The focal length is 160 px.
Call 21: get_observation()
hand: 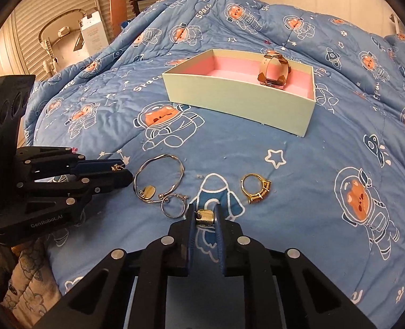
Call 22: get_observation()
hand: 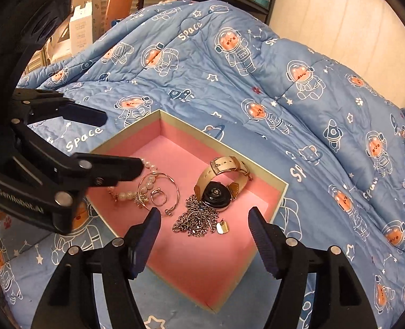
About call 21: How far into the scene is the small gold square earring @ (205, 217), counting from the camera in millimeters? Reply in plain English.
That's 112 millimetres.
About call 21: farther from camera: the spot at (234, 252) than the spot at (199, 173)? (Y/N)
N
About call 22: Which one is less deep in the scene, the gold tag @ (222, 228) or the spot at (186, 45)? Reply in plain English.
the gold tag @ (222, 228)
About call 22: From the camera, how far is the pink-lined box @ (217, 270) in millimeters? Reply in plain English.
Depth: 143 millimetres.
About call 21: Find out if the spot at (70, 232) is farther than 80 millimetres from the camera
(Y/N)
Y
